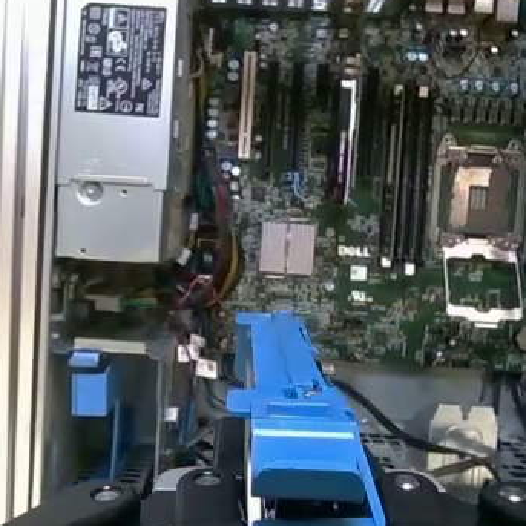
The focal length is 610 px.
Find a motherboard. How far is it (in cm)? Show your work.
Location: (402, 157)
Opposite edges: (390, 362), (400, 16)
Size in the image = sqrt((400 - 390)**2 + (362 - 16)**2) = 346 px
Actual size ~ 29.0 cm
Depth = focal length * actual size / size in the image = 610 * 29.0 / 346 = 51.1 cm
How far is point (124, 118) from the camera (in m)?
0.36
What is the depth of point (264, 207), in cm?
51.0
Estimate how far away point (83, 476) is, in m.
0.43
